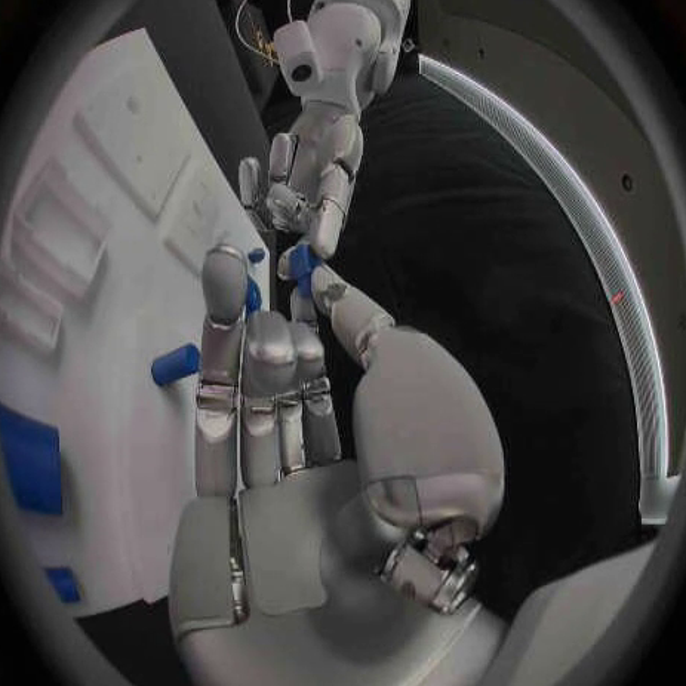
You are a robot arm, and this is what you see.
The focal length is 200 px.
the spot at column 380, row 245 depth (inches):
34.3
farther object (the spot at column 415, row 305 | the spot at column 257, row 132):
spot at column 415, row 305
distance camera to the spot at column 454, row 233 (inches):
32.3
